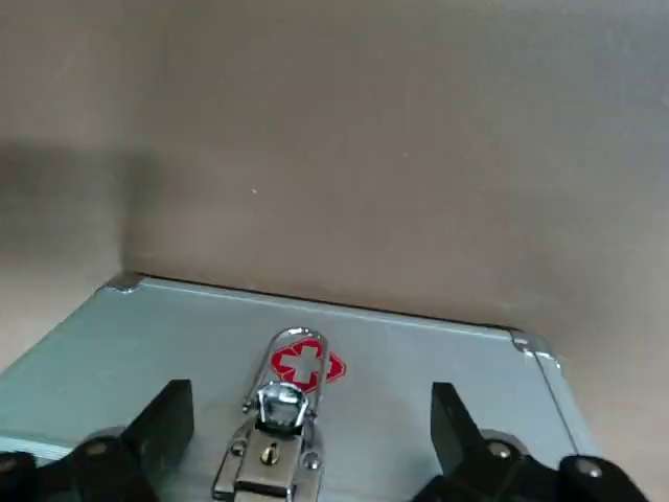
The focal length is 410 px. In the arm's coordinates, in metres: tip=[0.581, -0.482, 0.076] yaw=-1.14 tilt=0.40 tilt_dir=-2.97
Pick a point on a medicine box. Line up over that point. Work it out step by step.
Medicine box: at (418, 357)
Going straight down, the gripper lands at: (314, 388)
Gap right in the picture ≈ 0.043 m
Gap up in the picture ≈ -0.015 m (measured in the arm's xy plane; from this camera angle, the point appears above the landing spot)
Picture right, in the arm's axes = (cos(yaw), sin(yaw)) = (cos(-1.14), sin(-1.14)) = (0.418, -0.909)
Picture up, in the arm's axes = (-sin(yaw), cos(yaw)) = (0.909, 0.418)
Move = gap right × picture right + gap up × picture up = 0.043 × (0.418, -0.909) + (-0.015) × (0.909, 0.418) = (0.004, -0.045) m
Target = tip + move = (0.581, -0.482) + (0.004, -0.045) = (0.585, -0.527) m
Distance to move = √(0.004² + (-0.045)²) = 0.045 m
Already lined up (within 0.02 m)? 0.045 ≥ 0.02, so no
